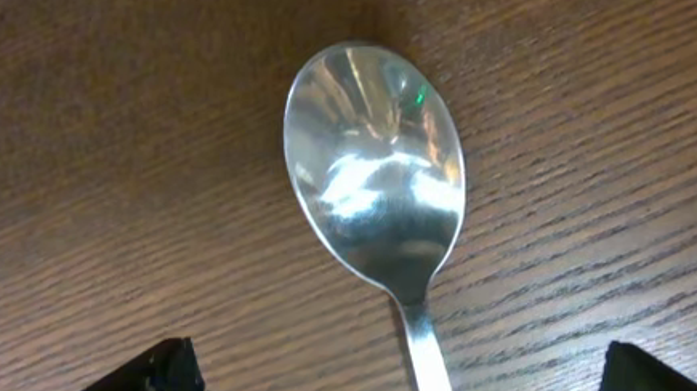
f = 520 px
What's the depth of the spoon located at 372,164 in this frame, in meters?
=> It's about 0.132 m away.
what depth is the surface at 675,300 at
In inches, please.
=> Approximately 5.4 in.
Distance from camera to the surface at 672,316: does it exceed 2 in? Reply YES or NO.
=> YES.
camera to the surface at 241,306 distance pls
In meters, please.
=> 0.147 m, roughly.
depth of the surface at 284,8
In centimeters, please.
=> Around 13.2 cm.
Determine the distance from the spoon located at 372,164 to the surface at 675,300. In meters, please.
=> That's roughly 0.092 m.
